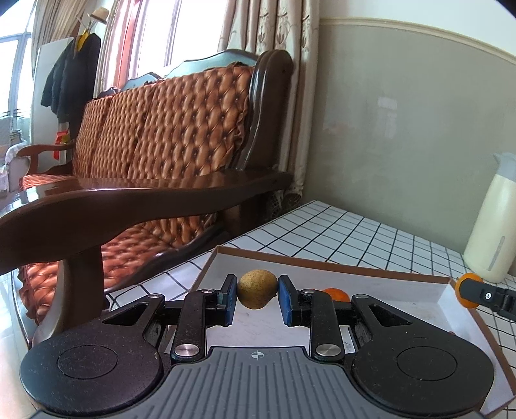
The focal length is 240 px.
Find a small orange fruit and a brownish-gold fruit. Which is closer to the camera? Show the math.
Small orange fruit: pixel (457, 285), depth ≈ 23.6 cm
Brownish-gold fruit: pixel (257, 287), depth ≈ 13.1 cm
Comparison: 13.1 < 23.6
Closer: brownish-gold fruit
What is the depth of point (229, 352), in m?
0.060
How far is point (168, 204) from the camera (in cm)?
33.5
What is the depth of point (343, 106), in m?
0.567
